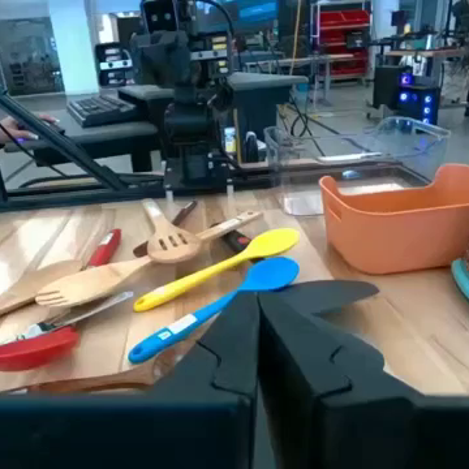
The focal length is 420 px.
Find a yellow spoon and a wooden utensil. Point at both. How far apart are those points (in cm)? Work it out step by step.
Yellow spoon: at (275, 241), depth ≈ 48.4 cm
Wooden utensil: at (173, 245), depth ≈ 49.1 cm
Difference in the image plane ≈ 11.7 cm
Depth difference = 49.1 - 48.4 = 0.7 cm
Total distance = sqrt(difference in the image plane^2 + depth difference^2) = sqrt(11.7^2 + 0.7^2) = 11.7 cm
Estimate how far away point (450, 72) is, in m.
4.984
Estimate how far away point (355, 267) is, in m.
0.485
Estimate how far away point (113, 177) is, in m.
0.751
